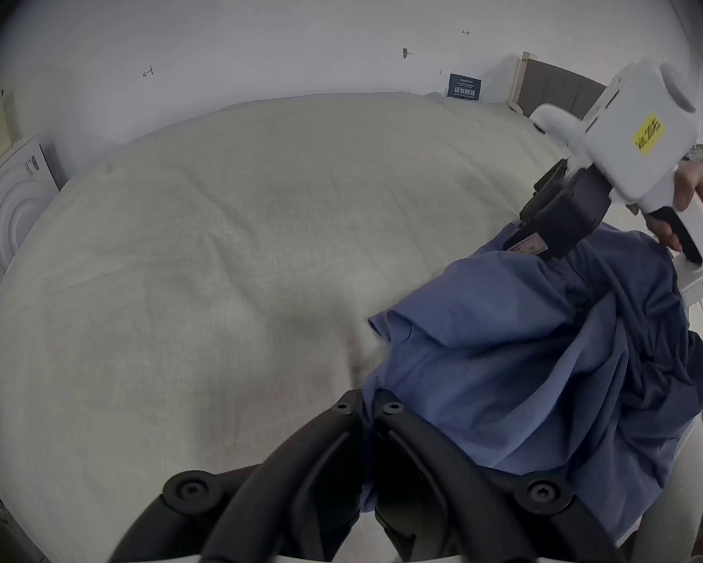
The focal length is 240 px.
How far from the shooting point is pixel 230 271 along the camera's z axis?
0.179 meters

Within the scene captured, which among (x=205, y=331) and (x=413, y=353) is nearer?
(x=413, y=353)

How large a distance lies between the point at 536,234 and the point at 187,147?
563mm

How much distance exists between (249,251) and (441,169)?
10.15 inches

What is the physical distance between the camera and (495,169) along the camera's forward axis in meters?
0.309

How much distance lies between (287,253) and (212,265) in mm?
65

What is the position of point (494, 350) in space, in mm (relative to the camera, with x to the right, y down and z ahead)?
(84, 41, 125)

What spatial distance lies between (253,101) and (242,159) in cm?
66.3

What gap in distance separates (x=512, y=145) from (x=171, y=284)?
2.015 feet

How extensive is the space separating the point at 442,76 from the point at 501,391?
1172 millimetres

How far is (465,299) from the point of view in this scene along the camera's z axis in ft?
0.404

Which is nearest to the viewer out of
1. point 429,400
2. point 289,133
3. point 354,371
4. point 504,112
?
point 429,400

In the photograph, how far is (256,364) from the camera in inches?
5.39

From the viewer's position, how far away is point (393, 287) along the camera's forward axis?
0.173m

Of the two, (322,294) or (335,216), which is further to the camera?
(335,216)

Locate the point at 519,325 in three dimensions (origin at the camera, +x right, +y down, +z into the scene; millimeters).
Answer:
(93, 25, 114)

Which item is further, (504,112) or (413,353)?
(504,112)

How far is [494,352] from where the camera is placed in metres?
0.124

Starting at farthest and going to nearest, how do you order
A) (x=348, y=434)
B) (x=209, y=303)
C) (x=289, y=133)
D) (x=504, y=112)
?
(x=504, y=112), (x=289, y=133), (x=209, y=303), (x=348, y=434)

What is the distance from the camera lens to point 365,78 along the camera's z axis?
0.735 metres

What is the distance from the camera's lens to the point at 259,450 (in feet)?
0.351

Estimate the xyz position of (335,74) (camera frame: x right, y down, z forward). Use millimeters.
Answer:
(-71, -771, 705)

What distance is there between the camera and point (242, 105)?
0.621m
